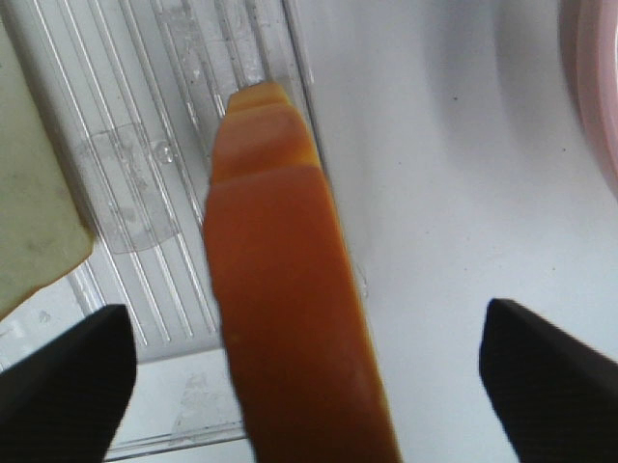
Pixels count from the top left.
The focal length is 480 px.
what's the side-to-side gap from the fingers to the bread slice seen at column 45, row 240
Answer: 93 mm to the left
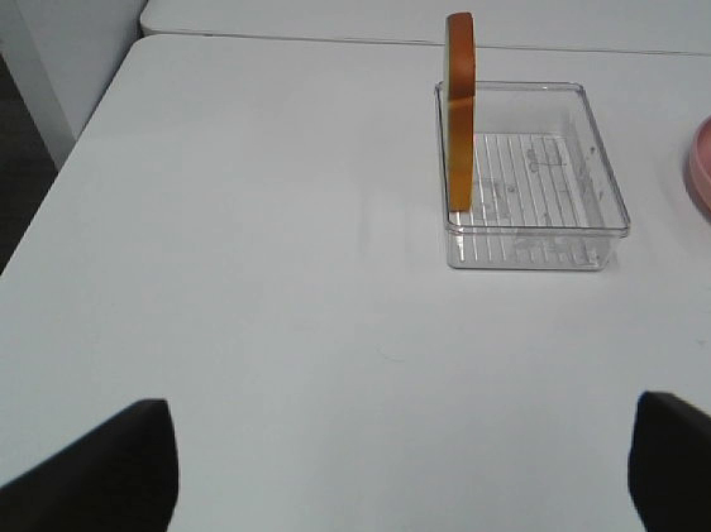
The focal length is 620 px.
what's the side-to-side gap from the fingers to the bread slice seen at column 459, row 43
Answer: 47 mm to the right
